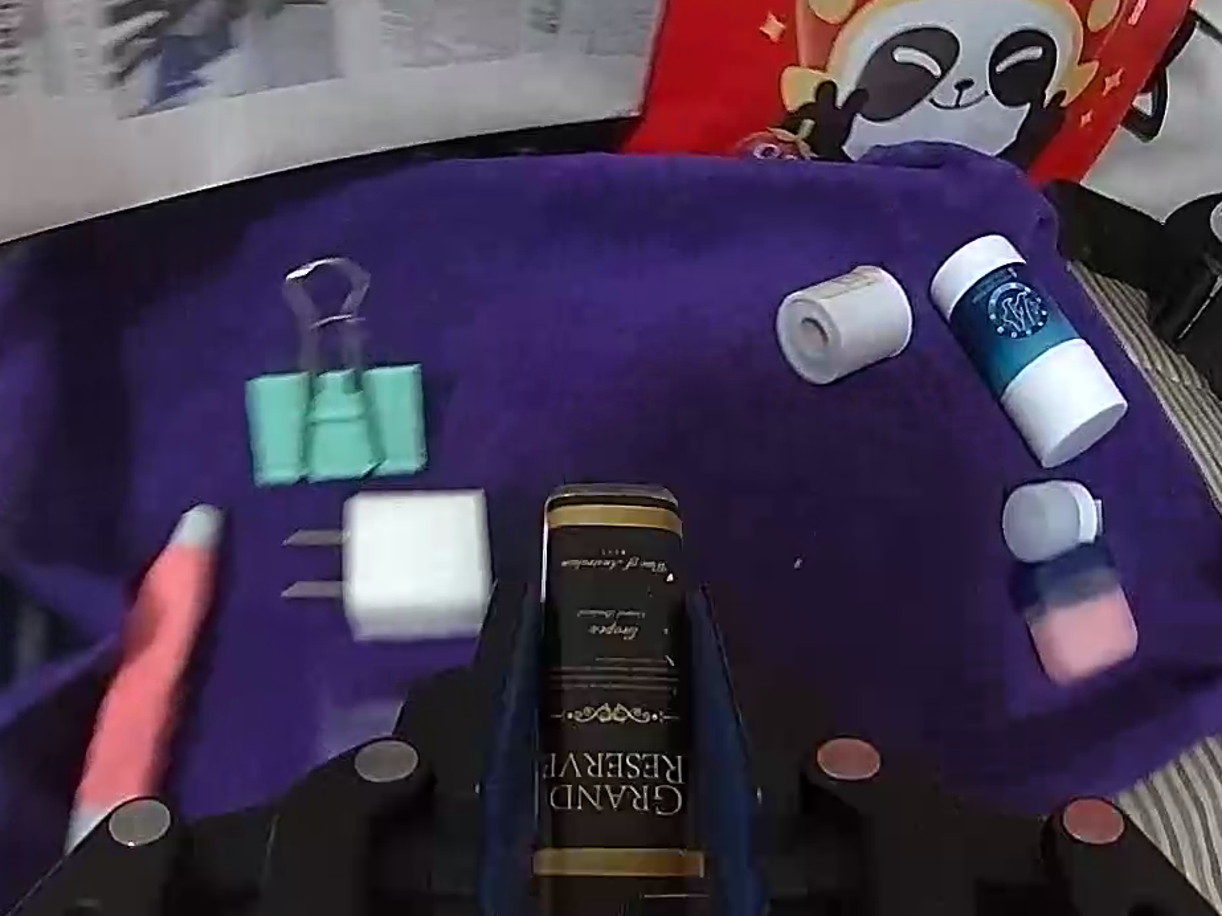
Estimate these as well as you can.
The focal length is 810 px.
(1) If this photo were flipped top to bottom, would the white charger appear to the left or right of the pink eraser?
Solution: left
(2) Would the lens need a shorter focus distance for the gold-trimmed lighter than for the white roll?
Solution: yes
(3) Which side should I shove the small white cap seen at (1050, 520) from, right or left, so it slides out of the frame across the more distant side edge?
Solution: right
(4) Looking at a see-through print of this image from behind, is the white roll to the left or right of the green clip?
Solution: left
(5) If the rule is 'grab the gold-trimmed lighter unless it is farther from the camera than the small white cap seen at (1050, 520)', should the gold-trimmed lighter be grabbed?
Solution: yes
(6) In which direction, left or right, would the small white cap seen at (1050, 520) travel across the frame if it were brought toward the middle?
Solution: left
